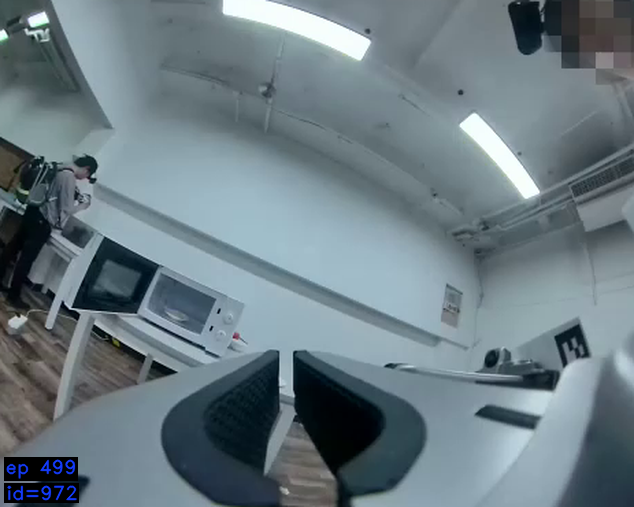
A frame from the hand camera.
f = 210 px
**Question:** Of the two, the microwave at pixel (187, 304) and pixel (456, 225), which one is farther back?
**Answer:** pixel (456, 225)

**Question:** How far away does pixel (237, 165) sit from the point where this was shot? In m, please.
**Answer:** 2.14

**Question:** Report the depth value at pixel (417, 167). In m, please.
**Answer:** 2.52

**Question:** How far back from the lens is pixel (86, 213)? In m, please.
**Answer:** 1.46

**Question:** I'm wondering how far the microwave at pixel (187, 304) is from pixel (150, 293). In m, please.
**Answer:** 0.18

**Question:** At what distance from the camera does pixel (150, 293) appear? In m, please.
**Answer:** 0.71

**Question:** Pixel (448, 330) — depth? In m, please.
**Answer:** 2.66

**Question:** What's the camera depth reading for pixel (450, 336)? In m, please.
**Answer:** 2.66

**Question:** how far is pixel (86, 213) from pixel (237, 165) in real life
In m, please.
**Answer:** 1.90

